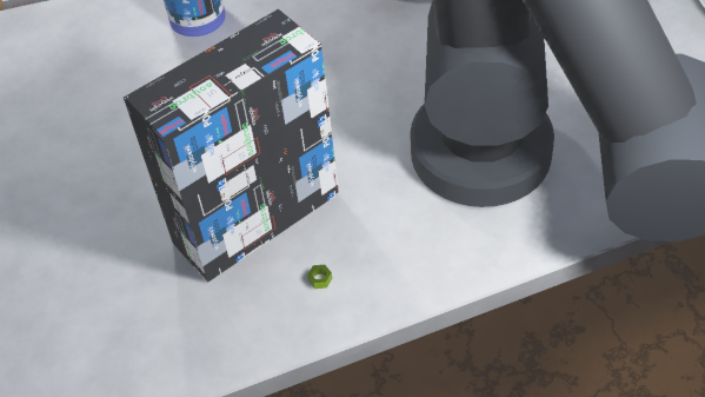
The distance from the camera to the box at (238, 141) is 83.9 cm.
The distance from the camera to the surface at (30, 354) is 90.0 cm.
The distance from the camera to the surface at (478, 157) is 95.1 cm.
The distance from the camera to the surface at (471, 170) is 95.1 cm.
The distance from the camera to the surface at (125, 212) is 99.2 cm.
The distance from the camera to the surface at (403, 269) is 93.0 cm.
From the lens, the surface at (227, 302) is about 92.0 cm away.
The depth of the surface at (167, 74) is 82.0 cm.
